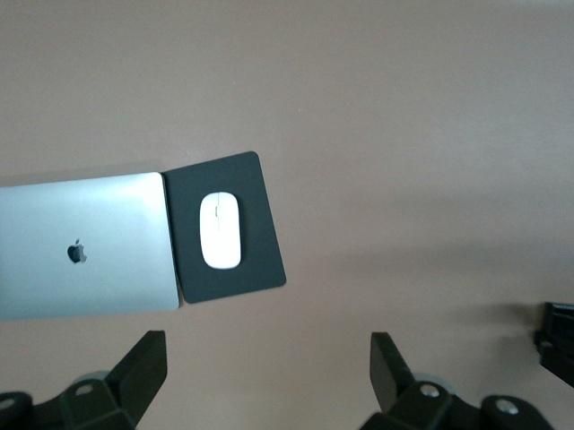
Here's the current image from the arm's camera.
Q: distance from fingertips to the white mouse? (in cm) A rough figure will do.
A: approx. 35cm
